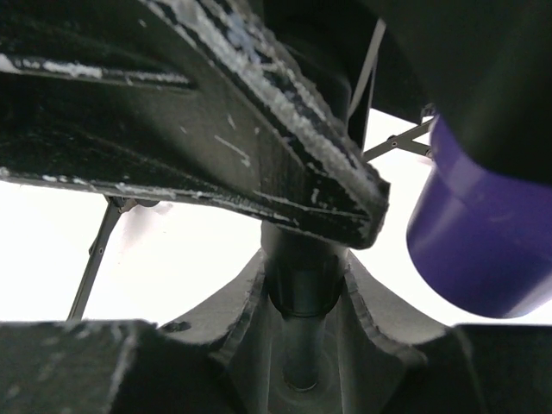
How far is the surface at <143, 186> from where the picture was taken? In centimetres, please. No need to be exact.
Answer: Approximately 7 centimetres.
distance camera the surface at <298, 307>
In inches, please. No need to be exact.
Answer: I'd say 4 inches.
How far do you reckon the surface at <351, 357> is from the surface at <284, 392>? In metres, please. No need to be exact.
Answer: ~0.07 metres
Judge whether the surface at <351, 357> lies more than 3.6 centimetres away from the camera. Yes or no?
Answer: yes
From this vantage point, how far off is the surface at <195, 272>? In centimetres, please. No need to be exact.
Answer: 26 centimetres, roughly.
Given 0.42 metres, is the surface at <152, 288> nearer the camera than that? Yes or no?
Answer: yes
